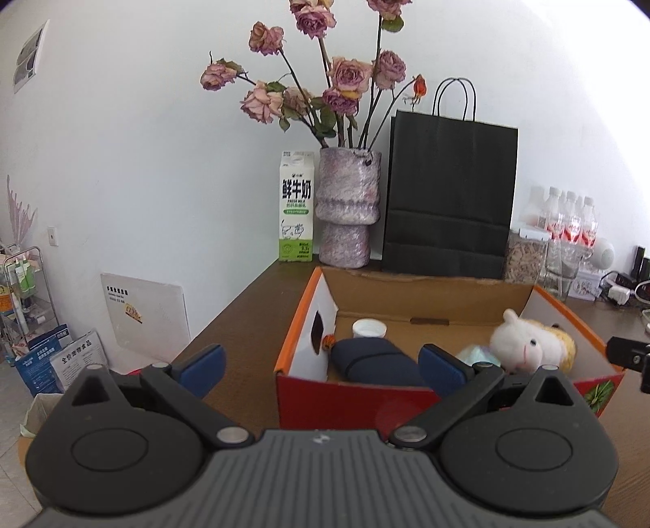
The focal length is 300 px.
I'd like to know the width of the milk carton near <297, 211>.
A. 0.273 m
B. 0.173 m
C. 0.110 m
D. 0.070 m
D
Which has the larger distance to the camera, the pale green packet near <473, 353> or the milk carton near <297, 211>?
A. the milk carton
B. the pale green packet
A
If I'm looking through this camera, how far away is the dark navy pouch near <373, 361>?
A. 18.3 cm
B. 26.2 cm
B
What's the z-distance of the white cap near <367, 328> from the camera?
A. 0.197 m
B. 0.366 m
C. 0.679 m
B
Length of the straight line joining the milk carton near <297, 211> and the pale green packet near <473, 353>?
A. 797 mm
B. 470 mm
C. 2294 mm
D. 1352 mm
B
